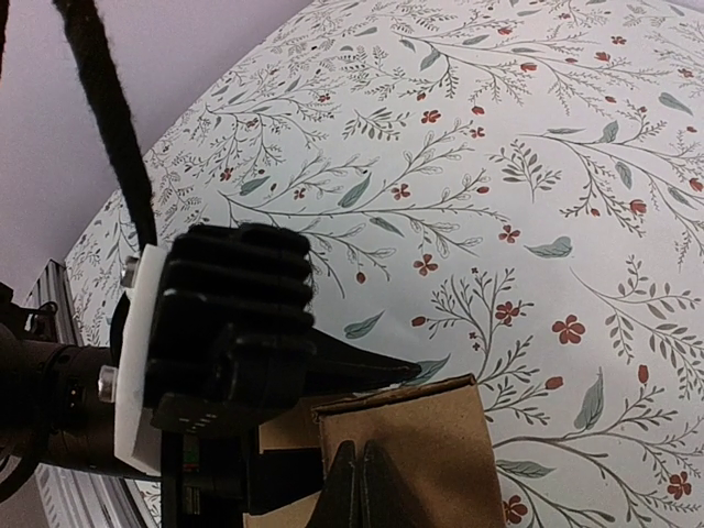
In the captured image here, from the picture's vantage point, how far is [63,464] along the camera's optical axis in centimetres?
10.6

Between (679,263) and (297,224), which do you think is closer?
(679,263)

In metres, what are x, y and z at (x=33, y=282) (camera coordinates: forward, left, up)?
(0.476, 0.544, -0.035)

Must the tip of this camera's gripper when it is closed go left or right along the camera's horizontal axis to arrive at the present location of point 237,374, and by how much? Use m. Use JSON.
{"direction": "left", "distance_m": 0.018}

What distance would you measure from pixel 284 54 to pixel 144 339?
1.657 ft

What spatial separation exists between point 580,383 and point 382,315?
119mm

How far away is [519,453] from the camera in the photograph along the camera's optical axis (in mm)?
154

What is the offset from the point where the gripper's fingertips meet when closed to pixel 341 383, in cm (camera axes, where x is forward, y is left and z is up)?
(4.3, 0.6, 0.7)

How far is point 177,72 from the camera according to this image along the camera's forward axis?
1.642ft

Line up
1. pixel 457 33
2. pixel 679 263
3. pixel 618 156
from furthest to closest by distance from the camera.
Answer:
1. pixel 457 33
2. pixel 618 156
3. pixel 679 263

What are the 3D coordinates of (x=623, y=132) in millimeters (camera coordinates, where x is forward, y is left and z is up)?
(209, -193, 92)

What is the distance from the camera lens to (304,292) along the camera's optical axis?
0.060m

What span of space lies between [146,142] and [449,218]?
1.672 ft

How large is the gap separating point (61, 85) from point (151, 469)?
560 mm

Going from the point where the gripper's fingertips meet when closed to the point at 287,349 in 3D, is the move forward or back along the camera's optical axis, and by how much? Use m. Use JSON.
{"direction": "back", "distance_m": 0.040}

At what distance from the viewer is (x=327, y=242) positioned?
263mm

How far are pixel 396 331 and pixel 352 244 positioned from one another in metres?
0.071

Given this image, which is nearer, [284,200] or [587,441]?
[587,441]

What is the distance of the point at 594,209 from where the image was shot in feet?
0.641

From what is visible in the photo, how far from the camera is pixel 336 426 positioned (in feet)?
0.341

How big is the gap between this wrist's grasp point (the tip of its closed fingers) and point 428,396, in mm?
26

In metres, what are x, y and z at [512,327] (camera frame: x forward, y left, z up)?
(0.186, -0.085, -0.035)

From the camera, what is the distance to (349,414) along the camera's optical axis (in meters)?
0.105

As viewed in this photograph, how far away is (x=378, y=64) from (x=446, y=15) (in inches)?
4.47

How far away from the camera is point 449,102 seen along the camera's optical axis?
287 millimetres

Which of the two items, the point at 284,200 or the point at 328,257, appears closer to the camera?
the point at 328,257

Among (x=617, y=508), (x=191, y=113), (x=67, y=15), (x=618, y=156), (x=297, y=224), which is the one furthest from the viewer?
(x=191, y=113)
